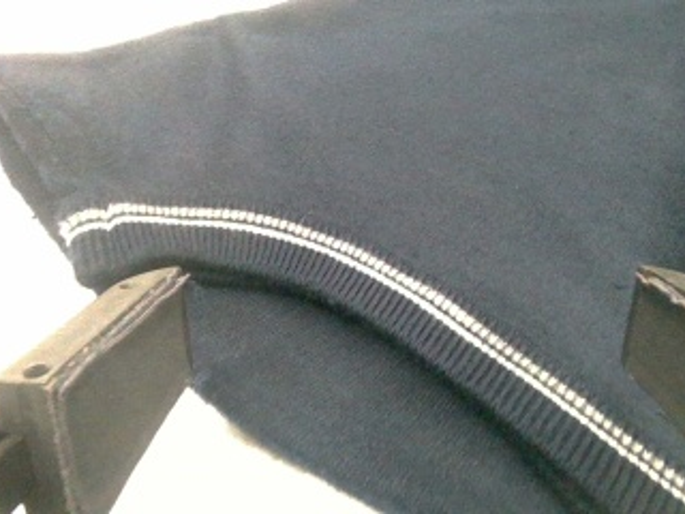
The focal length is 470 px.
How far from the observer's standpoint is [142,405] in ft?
0.261

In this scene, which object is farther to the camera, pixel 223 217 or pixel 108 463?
pixel 223 217

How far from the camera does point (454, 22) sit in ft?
0.874

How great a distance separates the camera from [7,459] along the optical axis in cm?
5.8

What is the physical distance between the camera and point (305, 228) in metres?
0.155

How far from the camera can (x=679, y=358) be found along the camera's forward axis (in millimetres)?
79

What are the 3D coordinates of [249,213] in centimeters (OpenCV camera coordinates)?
(-3.1, -1.5, 15.8)

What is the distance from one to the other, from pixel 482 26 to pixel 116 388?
277mm

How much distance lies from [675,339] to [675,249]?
0.422ft

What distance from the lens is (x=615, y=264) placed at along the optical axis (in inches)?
6.73

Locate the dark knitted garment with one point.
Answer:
[461,161]

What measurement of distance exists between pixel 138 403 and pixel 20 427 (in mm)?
20

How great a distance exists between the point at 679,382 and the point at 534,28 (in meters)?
0.260

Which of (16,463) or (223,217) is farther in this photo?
(223,217)

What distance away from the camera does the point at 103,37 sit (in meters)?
0.231

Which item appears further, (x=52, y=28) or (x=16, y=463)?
(x=52, y=28)

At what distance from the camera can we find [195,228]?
149 millimetres

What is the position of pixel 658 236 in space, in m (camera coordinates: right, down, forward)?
(0.128, -0.008, 0.183)
